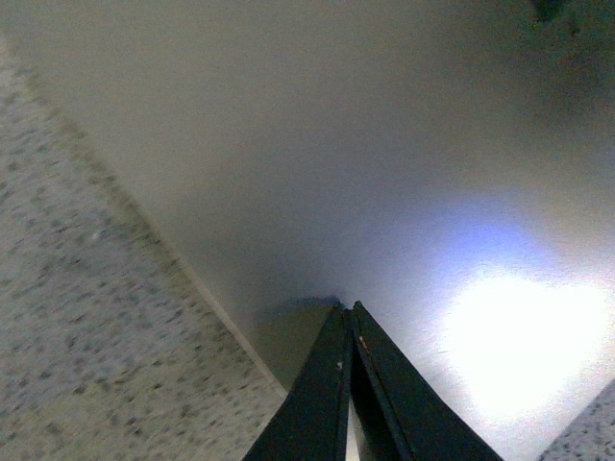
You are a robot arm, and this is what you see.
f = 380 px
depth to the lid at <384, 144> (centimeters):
11
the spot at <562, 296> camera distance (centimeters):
11
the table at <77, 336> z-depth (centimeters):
11
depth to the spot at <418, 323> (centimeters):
11
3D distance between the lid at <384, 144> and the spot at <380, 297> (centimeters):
4
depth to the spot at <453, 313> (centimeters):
11
